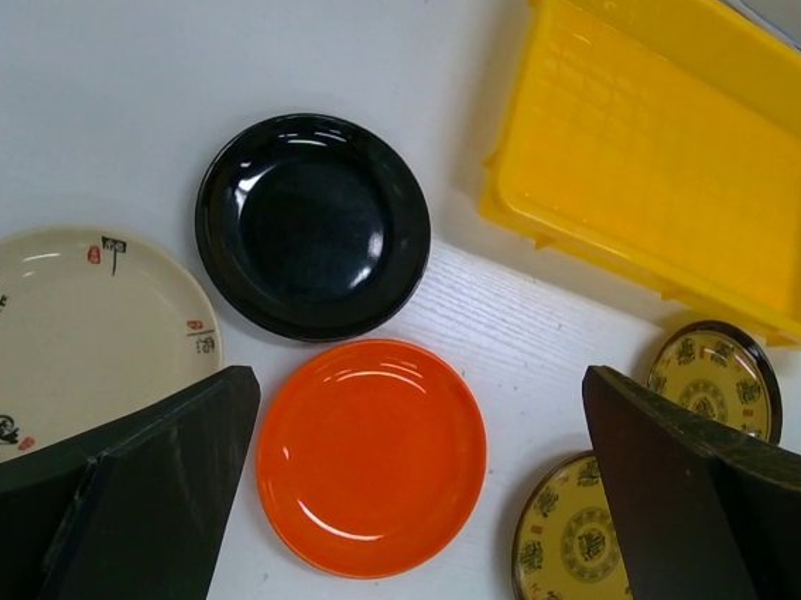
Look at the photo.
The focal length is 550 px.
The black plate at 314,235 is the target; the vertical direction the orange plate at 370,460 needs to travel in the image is up.
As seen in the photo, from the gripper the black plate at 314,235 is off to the left.
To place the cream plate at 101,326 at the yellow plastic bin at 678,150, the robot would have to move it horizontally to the right in the image.
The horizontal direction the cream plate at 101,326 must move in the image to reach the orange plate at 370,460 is right.
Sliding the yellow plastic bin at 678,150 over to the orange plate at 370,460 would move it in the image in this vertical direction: down.
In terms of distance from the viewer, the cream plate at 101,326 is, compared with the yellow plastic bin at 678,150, closer.
